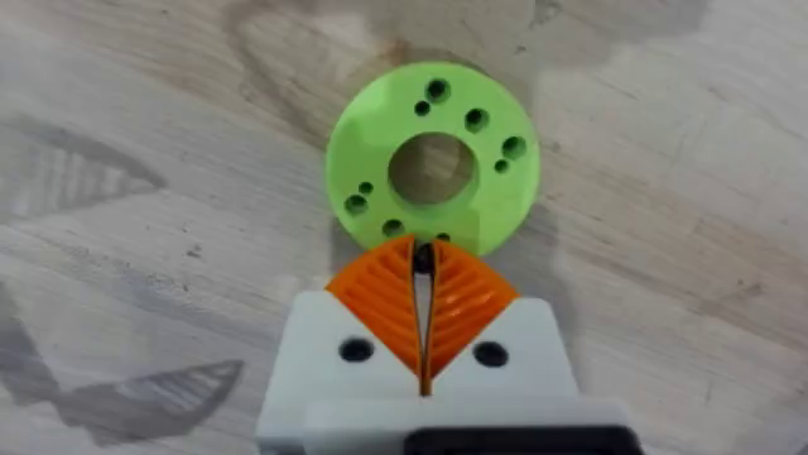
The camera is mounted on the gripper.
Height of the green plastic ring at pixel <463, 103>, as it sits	3.7 cm
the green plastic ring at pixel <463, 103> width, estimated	8.1 cm
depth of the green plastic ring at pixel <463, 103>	16.2 cm
